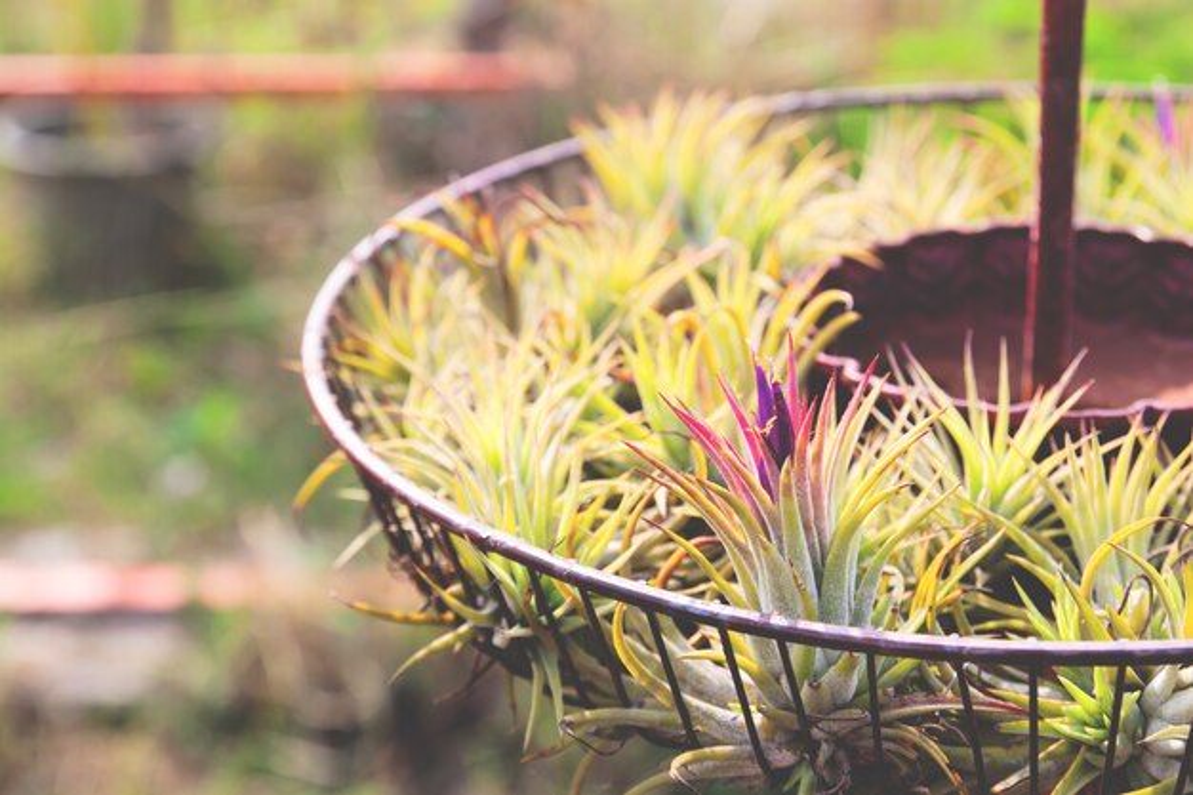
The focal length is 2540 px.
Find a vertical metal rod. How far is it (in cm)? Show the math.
Pixel: (744, 702)
Edges: (721, 628), (767, 776)
Span in the image = sqrt((767 - 721)^2 + (776 - 628)^2) = 155 px
True span: about 5.0 cm
Distance = focal length * true span / span in the image = 2540 * 5.0 / 155 = 81.9 cm
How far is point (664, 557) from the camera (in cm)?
95.2
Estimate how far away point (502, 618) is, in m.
0.93
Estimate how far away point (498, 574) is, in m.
0.90
